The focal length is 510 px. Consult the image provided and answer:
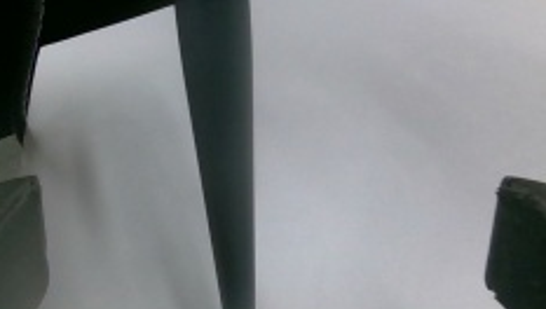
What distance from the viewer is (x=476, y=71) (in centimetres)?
30.7

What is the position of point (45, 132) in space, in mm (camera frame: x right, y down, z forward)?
(-162, -16, 347)

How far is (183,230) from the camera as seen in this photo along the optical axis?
251 millimetres

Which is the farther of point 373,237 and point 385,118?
point 385,118

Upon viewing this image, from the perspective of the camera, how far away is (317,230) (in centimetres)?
23.6

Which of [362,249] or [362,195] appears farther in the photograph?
[362,195]

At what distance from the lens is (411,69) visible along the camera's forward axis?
0.322m

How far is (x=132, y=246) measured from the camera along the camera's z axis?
24.8 centimetres

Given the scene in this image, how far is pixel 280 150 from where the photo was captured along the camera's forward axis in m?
0.285

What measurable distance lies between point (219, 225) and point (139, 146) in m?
0.208

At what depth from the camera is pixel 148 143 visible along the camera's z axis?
0.313 m

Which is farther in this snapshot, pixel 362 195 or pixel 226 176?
pixel 362 195

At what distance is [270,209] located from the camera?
0.828ft

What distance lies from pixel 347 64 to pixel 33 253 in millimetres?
283

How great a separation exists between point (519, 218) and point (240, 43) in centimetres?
6.1

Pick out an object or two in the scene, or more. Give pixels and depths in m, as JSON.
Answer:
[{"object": "black handle", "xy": [219, 120], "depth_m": 0.109}]

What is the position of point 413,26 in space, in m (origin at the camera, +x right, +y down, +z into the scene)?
(0.095, -0.087, 0.360)
